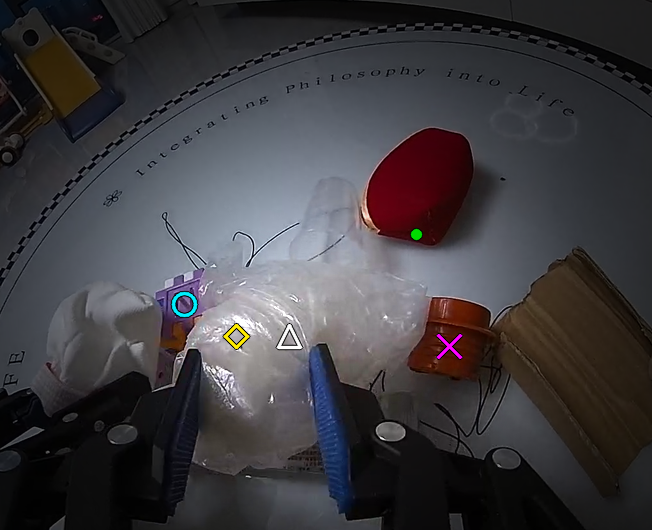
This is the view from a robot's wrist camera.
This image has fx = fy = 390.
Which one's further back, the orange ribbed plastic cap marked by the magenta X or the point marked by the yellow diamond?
the orange ribbed plastic cap marked by the magenta X
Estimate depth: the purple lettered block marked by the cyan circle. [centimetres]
approximately 18.7 centimetres
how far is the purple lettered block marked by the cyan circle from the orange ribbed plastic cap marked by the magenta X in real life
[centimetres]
approximately 12.8 centimetres
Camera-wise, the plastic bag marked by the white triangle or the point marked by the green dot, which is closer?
the plastic bag marked by the white triangle
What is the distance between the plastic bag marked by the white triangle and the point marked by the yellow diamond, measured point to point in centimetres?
approximately 1.8 centimetres
